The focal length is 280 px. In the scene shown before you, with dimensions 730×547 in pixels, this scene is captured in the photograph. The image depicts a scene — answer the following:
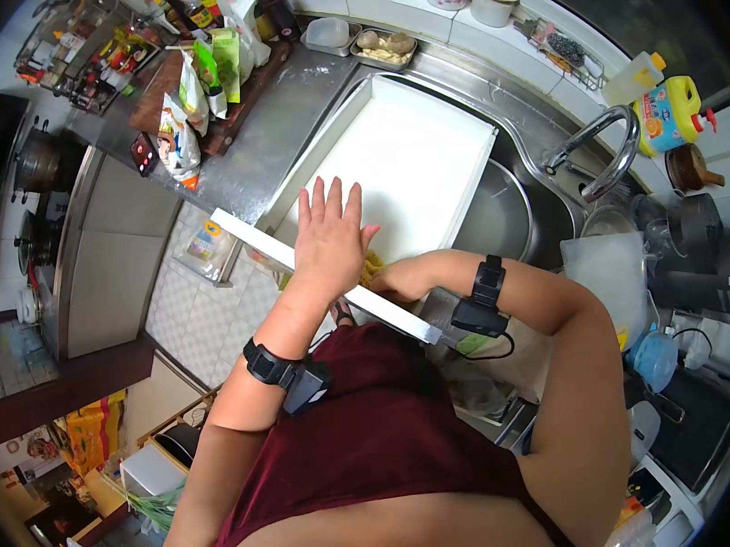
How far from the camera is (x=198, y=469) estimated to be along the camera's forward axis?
195mm

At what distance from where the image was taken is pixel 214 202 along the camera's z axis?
56.1 cm

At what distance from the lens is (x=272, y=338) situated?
0.918ft

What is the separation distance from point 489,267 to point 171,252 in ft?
5.786

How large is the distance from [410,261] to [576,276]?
1.033 feet

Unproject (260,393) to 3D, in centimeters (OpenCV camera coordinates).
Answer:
(-11.3, 13.1, 27.1)

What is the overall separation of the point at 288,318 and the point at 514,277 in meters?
0.265

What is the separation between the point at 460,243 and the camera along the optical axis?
2.300 feet

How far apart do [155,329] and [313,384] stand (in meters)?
1.896

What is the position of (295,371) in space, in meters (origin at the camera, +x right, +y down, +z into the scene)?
(-0.072, 0.104, 0.278)

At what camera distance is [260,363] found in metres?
0.272

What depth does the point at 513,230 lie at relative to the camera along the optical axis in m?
0.620

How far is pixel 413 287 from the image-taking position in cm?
38.5

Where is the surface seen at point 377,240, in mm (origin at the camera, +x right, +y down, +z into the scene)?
(23, -61, 524)

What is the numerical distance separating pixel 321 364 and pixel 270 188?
1.369 feet

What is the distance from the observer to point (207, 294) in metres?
1.437

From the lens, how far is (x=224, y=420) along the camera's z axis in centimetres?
25.5
